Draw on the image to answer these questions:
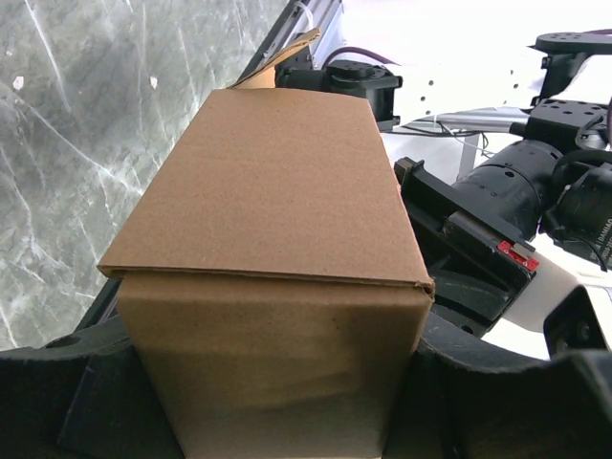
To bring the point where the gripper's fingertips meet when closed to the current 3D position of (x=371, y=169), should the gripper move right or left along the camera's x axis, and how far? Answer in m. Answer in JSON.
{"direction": "right", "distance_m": 0.023}

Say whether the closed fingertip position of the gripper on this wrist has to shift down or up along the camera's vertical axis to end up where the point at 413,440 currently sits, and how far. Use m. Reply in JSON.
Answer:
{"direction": "down", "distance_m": 0.024}

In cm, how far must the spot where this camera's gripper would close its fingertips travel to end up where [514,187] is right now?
16.7

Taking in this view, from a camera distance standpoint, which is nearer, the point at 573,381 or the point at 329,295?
the point at 573,381

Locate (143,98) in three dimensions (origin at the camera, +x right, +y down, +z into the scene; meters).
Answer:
(-0.128, -0.106, 0.296)

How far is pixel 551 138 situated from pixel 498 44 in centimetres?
48.6

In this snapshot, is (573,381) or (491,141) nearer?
(573,381)

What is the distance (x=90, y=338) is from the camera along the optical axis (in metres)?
0.078

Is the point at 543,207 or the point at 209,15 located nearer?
the point at 543,207

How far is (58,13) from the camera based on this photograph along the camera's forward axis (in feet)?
0.743

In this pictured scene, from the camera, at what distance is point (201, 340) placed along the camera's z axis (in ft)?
0.232

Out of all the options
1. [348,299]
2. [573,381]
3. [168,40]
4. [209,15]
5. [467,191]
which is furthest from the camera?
[209,15]

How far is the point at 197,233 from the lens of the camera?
7.4 centimetres

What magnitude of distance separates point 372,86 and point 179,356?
40.9cm

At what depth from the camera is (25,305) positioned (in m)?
0.234

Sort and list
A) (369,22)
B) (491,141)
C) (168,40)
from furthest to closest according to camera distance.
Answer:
(491,141), (369,22), (168,40)

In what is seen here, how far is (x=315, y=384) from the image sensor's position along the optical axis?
0.261ft

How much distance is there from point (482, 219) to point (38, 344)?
0.287m

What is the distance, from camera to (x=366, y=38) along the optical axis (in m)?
0.714

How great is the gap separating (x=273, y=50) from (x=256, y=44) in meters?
0.042

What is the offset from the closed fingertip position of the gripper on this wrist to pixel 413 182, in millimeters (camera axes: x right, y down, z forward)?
(70, -47, 70)

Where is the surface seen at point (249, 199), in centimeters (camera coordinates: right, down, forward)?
(-1.2, -0.7, 8.4)

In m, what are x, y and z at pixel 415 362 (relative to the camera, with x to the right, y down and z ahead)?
(0.021, 0.025, 0.071)

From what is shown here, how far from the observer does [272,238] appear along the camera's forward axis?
7.4 centimetres

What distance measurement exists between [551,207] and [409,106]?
0.813 ft

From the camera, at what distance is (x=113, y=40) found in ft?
0.864

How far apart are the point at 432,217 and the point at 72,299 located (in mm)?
251
